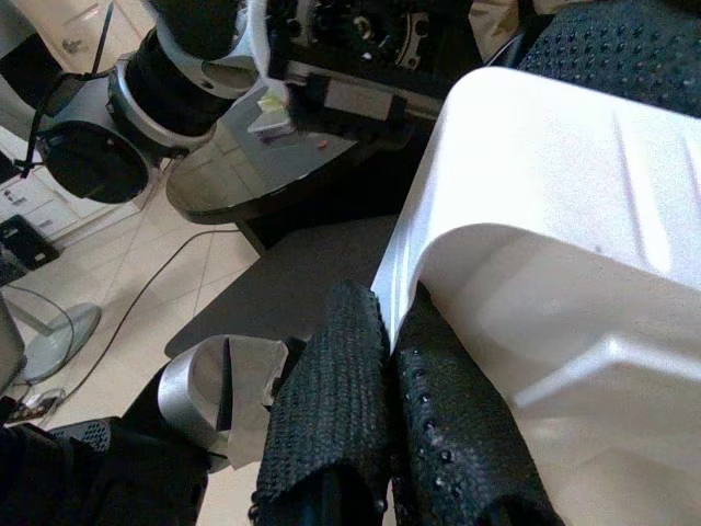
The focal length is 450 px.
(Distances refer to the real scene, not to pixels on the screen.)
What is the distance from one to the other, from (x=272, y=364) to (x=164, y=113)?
18.2cm

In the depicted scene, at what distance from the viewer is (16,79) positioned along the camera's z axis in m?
0.25

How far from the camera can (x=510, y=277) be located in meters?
0.07

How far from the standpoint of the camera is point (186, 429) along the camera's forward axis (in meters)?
0.29

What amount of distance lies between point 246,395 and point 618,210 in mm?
274

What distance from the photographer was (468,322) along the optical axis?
0.279ft

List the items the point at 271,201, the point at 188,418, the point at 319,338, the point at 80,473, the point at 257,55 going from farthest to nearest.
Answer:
the point at 271,201 → the point at 188,418 → the point at 80,473 → the point at 257,55 → the point at 319,338

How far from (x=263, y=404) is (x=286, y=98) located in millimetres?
229

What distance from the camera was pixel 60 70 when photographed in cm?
27.3

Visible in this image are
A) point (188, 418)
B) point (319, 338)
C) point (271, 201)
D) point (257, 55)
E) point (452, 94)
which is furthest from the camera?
point (271, 201)

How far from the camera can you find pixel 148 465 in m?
0.26

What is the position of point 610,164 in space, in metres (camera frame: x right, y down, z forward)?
(0.042, -0.015, 0.071)

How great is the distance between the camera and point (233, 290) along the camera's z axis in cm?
89.0

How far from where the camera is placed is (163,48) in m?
0.23

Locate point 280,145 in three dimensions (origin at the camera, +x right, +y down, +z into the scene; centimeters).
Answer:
(-17.2, -27.5, 105.4)

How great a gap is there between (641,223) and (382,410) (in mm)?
47

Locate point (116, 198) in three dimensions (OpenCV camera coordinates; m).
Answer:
(-0.161, -0.041, 0.297)

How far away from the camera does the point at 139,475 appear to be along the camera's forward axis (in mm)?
251

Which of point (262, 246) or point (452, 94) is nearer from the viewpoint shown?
point (452, 94)

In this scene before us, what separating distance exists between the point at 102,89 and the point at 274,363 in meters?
0.21

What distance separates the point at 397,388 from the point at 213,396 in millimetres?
258

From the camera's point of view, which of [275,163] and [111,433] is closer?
[111,433]
